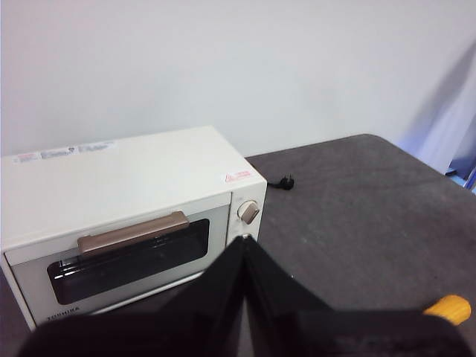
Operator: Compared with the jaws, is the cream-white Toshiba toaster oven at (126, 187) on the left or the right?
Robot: left
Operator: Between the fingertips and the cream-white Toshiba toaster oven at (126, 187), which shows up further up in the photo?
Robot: the cream-white Toshiba toaster oven at (126, 187)
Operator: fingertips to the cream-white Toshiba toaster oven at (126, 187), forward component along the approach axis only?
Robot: 344 millimetres
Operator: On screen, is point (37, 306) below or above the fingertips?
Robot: below
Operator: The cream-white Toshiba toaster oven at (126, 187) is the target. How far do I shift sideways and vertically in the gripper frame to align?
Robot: 169 millimetres to the left / 109 millimetres down
